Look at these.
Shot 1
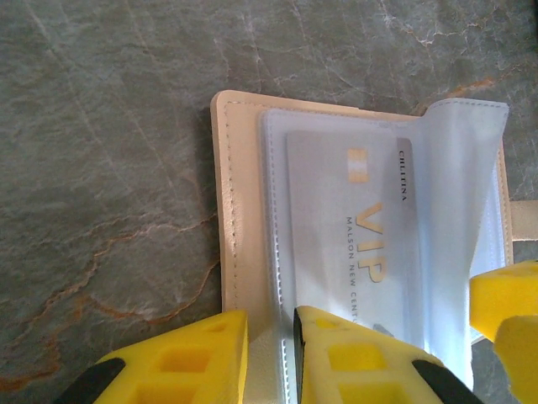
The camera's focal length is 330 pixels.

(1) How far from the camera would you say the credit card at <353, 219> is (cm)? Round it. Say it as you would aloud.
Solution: eleven centimetres
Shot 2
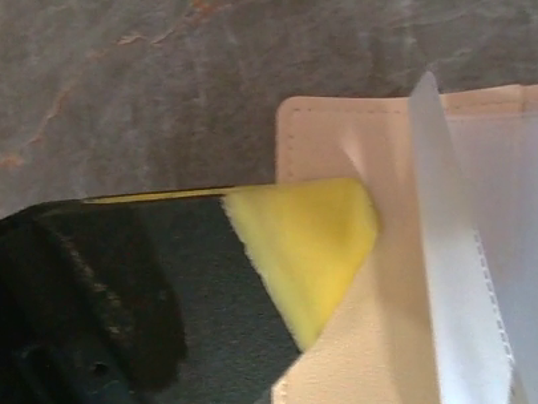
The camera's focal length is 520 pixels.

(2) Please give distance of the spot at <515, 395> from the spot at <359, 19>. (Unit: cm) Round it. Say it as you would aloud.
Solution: ten centimetres
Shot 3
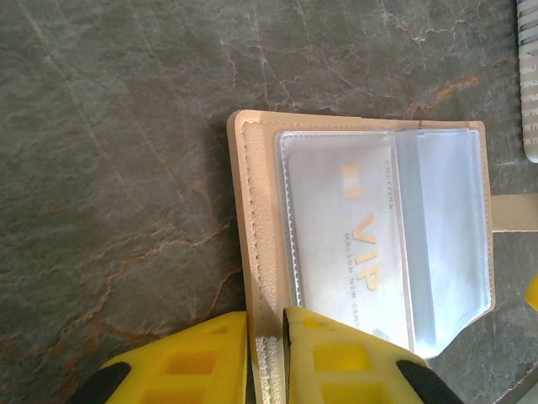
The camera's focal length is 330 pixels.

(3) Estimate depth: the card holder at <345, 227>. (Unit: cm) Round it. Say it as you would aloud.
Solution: eleven centimetres
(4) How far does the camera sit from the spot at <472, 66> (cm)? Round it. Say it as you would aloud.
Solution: nineteen centimetres
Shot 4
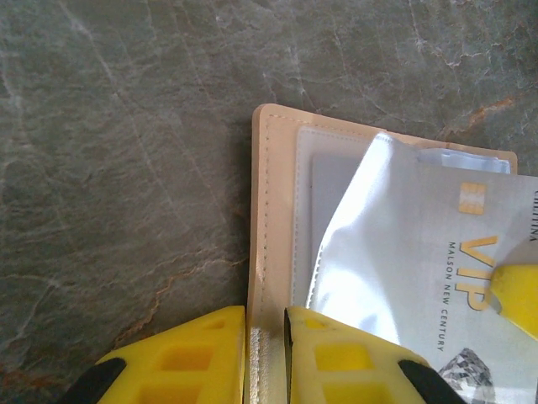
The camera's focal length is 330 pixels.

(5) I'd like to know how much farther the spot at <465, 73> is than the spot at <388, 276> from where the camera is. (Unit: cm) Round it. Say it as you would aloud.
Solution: five centimetres
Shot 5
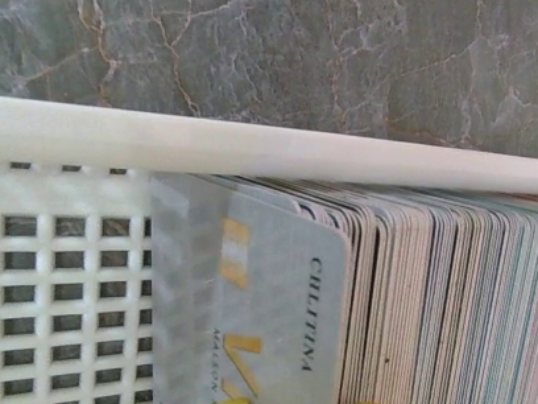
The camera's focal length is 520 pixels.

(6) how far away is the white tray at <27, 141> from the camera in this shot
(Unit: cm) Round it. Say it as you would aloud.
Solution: seven centimetres
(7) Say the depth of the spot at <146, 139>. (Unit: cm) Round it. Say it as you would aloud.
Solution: eight centimetres
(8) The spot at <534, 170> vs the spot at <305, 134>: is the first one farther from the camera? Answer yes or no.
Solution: yes
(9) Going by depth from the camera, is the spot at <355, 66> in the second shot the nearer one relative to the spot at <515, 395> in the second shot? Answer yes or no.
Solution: no
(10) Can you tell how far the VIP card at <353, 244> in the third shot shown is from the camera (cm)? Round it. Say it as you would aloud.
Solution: eleven centimetres
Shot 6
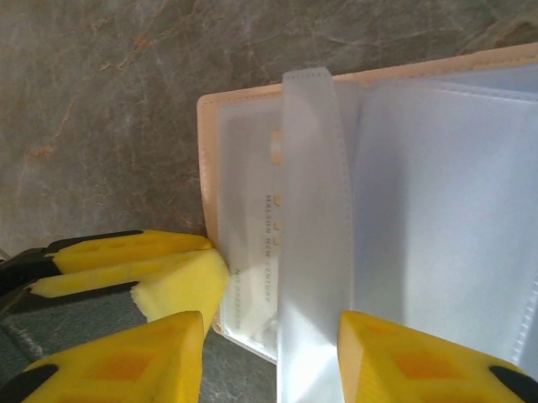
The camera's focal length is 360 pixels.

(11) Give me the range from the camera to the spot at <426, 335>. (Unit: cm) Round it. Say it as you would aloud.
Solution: eight centimetres
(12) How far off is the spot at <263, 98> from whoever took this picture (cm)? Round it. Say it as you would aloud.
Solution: twelve centimetres
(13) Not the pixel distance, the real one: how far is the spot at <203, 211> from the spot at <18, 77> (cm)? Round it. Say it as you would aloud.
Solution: twenty-nine centimetres
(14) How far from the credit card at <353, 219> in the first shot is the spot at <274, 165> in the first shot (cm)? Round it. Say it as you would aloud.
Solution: three centimetres
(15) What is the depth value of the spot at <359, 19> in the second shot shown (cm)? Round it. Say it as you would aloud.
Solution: fourteen centimetres
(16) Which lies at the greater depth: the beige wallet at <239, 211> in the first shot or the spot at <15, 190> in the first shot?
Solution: the beige wallet at <239, 211> in the first shot
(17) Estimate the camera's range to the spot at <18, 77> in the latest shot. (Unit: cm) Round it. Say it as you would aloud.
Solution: thirty-three centimetres
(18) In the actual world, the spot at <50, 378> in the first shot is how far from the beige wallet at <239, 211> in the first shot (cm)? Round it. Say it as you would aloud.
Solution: six centimetres
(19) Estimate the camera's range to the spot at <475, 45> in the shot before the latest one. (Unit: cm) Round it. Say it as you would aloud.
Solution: sixteen centimetres
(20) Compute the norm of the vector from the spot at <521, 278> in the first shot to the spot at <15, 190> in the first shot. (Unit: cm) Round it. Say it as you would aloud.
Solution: fourteen centimetres
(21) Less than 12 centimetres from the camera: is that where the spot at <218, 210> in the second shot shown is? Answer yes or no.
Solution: yes
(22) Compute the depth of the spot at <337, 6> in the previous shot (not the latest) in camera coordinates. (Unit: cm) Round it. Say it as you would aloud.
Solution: thirteen centimetres
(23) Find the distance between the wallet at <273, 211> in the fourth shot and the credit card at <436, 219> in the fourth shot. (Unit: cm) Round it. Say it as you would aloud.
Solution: six centimetres
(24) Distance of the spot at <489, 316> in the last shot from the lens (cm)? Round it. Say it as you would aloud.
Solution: eight centimetres
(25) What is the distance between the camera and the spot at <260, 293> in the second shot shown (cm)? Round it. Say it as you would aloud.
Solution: ten centimetres
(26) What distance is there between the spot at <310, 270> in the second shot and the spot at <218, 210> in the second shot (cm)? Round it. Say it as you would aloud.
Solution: two centimetres
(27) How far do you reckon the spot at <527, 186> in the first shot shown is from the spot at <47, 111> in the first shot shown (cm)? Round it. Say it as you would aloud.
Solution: twenty-four centimetres
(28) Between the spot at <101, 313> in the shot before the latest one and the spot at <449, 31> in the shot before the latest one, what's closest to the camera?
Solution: the spot at <101, 313> in the shot before the latest one
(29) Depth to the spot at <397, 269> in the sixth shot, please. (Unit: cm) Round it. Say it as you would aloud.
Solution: nine centimetres
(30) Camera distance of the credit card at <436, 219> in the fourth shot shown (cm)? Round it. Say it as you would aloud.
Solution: twelve centimetres
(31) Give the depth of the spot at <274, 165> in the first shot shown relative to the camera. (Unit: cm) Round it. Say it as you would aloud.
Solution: ten centimetres
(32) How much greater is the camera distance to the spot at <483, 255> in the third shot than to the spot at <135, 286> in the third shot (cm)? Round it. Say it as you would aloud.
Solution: nine centimetres
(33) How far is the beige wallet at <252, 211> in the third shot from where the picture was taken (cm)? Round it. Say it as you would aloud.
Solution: nine centimetres
